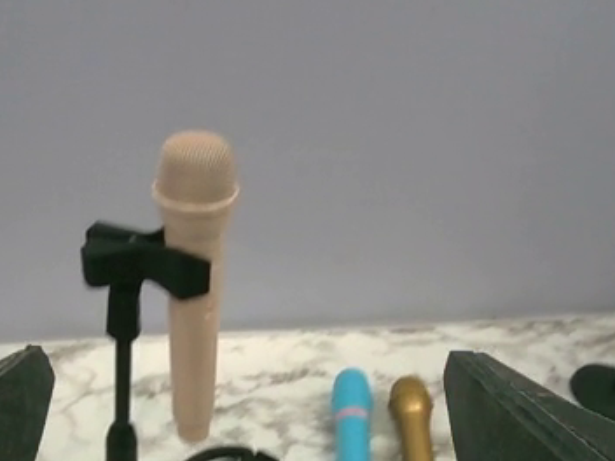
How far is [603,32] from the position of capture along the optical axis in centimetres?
77.1

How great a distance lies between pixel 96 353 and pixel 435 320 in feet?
1.479

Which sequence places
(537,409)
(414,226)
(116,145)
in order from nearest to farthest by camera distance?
1. (537,409)
2. (116,145)
3. (414,226)

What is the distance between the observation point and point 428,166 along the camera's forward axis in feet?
2.630

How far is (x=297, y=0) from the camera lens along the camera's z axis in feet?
2.168

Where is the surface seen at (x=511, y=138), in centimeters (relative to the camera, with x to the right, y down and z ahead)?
(23.6, -10.5, 81.3)

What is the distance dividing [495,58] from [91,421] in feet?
1.872

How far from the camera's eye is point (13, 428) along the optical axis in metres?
0.125

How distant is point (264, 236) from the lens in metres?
0.789

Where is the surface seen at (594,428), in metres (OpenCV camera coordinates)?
(0.041, 0.028, 0.096)

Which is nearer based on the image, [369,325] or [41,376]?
[41,376]

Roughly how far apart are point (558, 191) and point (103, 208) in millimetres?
553

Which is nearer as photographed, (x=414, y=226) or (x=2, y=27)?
(x=2, y=27)

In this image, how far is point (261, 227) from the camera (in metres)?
0.782

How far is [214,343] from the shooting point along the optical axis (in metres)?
0.454

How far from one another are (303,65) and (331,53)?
30 millimetres

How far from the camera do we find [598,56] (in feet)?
2.582

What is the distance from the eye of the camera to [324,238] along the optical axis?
2.671 ft

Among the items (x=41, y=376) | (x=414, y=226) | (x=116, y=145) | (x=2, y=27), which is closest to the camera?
(x=41, y=376)

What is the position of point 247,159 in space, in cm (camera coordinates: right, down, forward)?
(-6.4, -7.4, 73.2)

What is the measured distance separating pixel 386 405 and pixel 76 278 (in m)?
0.380

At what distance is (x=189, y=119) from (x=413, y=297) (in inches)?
15.33

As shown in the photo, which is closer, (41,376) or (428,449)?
(41,376)
